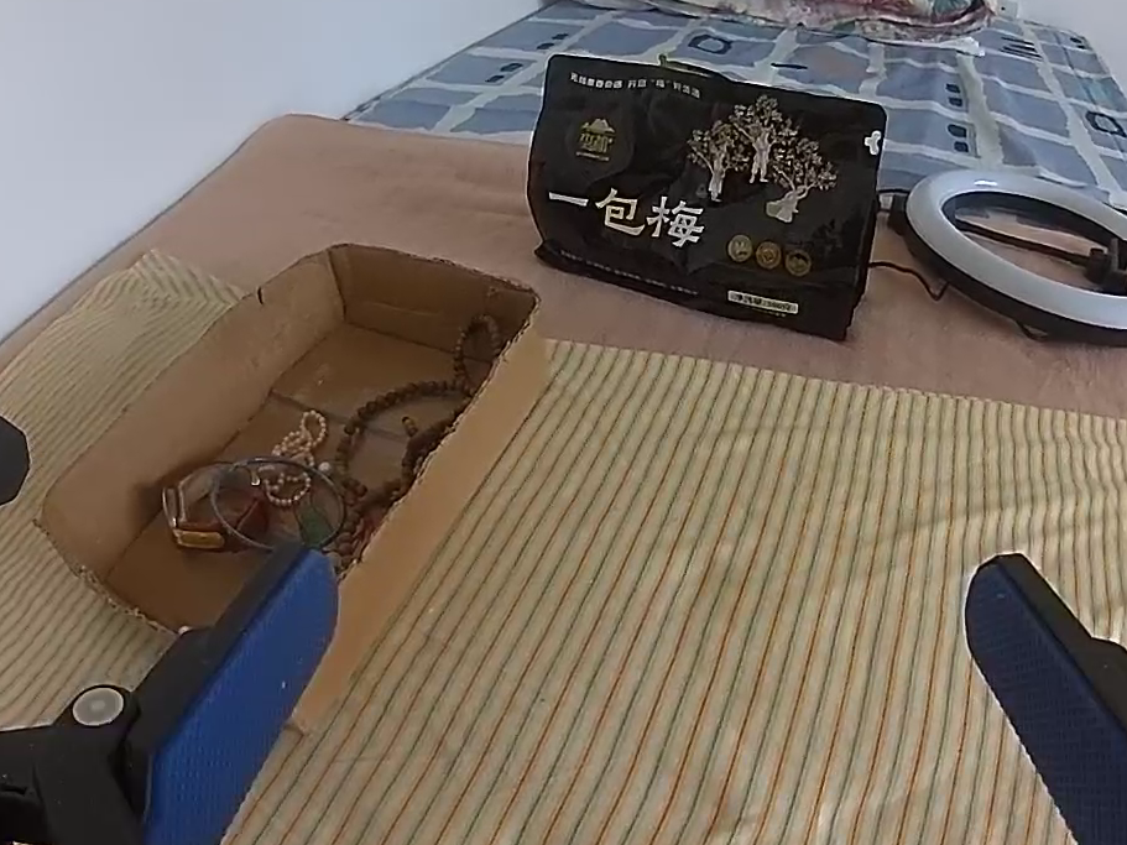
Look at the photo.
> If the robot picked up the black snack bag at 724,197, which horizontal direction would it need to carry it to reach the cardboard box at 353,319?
left
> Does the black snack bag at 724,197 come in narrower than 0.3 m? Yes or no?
Yes
